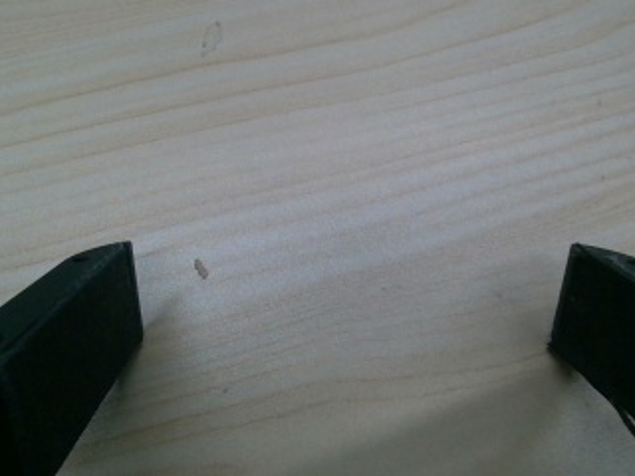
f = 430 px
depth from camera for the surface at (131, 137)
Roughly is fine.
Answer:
0.12 m, roughly.
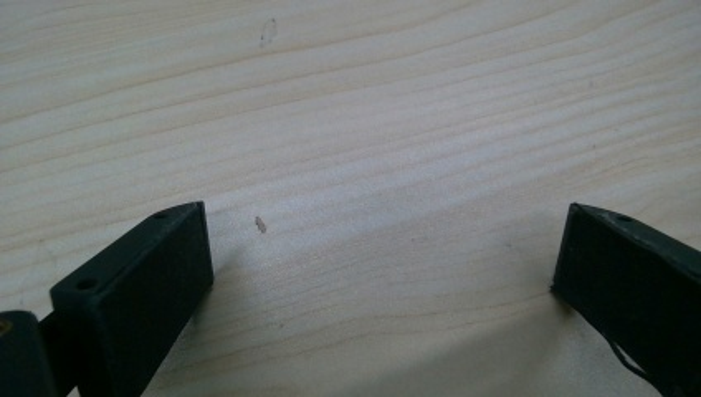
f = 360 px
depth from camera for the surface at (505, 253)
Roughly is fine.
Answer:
0.10 m, roughly.
